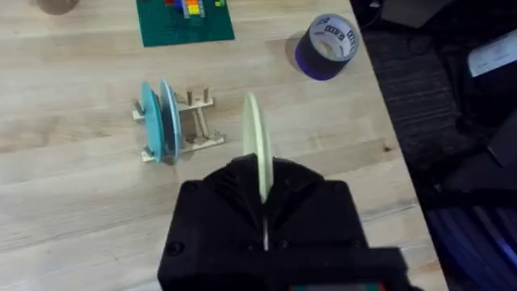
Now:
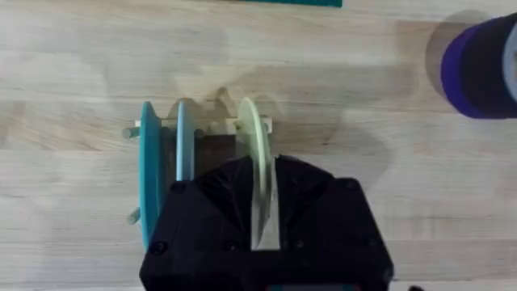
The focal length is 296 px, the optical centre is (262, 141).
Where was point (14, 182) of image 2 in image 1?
[56, 165]
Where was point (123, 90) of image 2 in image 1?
[121, 98]
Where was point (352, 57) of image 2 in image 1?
[248, 61]
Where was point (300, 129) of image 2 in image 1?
[230, 102]
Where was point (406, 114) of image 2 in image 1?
[286, 84]
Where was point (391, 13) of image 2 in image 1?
[261, 37]
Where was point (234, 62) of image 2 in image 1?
[184, 73]
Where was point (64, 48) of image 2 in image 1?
[81, 82]
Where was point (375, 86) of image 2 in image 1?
[264, 73]
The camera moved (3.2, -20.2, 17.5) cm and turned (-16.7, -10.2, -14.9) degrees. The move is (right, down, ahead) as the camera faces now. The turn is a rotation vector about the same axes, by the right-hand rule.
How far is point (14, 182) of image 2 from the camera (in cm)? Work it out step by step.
Same point in image 1: (56, 165)
Lens distortion: small
With the camera's turn undone = (56, 165) rotated by (16.7, 10.2, 14.9) degrees = (131, 36)
Parallax in y = 36 − 182 = -146 px
Pixels from centre = 36 − 141 = -105 px
Depth = (focal length × move down − pixels from centre × move ahead) ÷ parallax = (296 × (-20.2) − (-105) × 17.5) ÷ (-146) = (-5979.2 − (-1837.5)) ÷ (-146) = -4141.7 ÷ (-146) = 28.4 cm
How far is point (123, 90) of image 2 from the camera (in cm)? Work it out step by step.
Same point in image 1: (121, 98)
Lens distortion: small
With the camera's turn undone = (121, 98) rotated by (16.7, 10.2, 14.9) degrees = (197, -21)
Parallax in y = -21 − 90 = -111 px
Pixels from centre = -21 − 141 = -162 px
Depth = (focal length × move down − pixels from centre × move ahead) ÷ parallax = (296 × (-20.2) − (-162) × 17.5) ÷ (-111) = (-5979.2 − (-2835)) ÷ (-111) = -3144.2 ÷ (-111) = 28.3 cm
